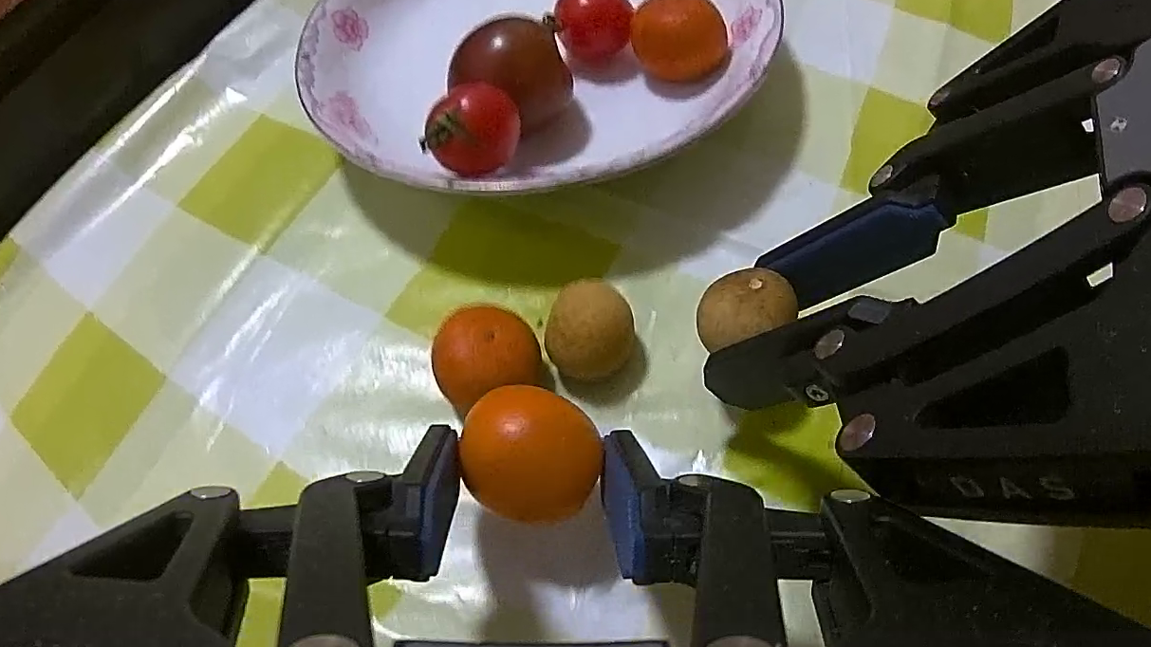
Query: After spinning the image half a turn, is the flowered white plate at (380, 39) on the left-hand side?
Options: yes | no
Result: no
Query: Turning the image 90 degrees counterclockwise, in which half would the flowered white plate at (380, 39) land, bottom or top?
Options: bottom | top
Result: bottom
